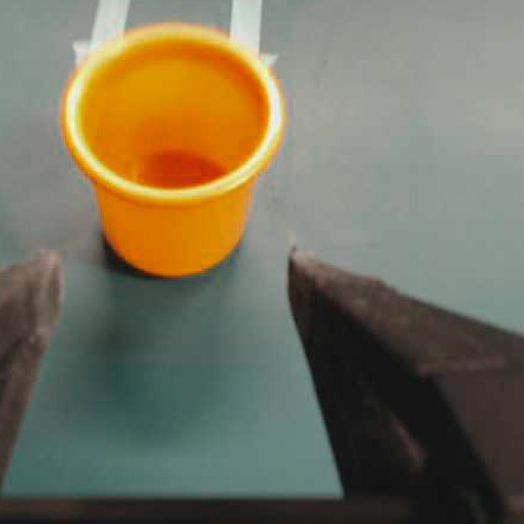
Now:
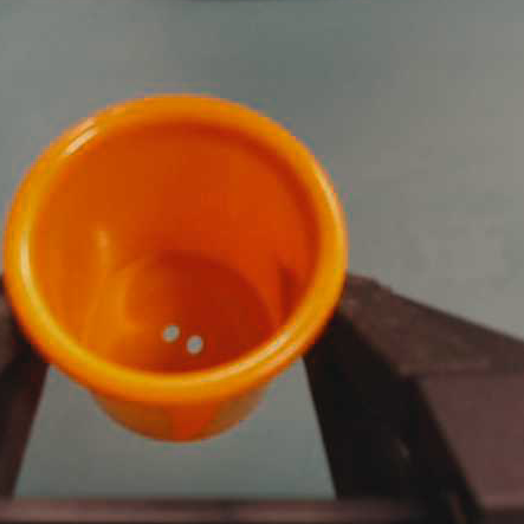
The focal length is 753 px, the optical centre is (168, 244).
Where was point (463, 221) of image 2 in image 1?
out of view
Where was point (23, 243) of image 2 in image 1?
moved
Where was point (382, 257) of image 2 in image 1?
out of view
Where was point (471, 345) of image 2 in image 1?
on the gripper
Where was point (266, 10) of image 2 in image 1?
out of view
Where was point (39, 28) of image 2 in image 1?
out of view
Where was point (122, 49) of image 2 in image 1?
out of view
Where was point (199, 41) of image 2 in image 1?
out of view
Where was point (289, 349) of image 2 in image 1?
moved
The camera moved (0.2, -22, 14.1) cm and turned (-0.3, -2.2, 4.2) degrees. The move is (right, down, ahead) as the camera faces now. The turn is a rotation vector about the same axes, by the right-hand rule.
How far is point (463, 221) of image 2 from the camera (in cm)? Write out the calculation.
In image 1: out of view, so can't triangulate
Depth by eye: about 21.1 cm
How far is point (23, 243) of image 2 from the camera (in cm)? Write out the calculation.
In image 1: it moved, so can't triangulate
Depth by eye: about 11.5 cm
